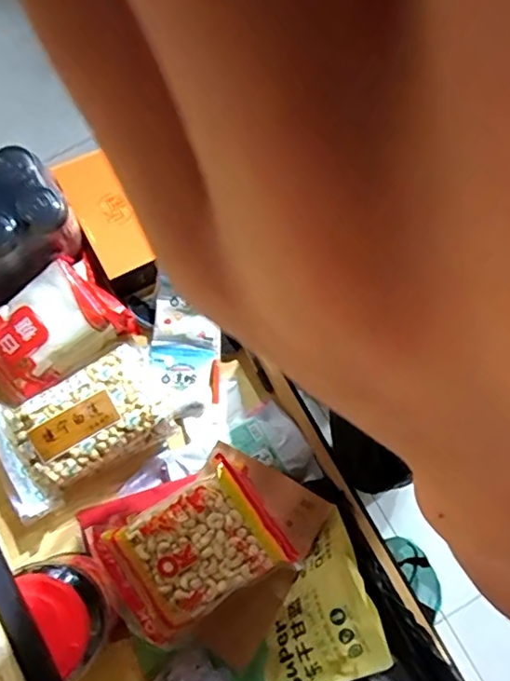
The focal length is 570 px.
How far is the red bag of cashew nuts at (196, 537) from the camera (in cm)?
66.7
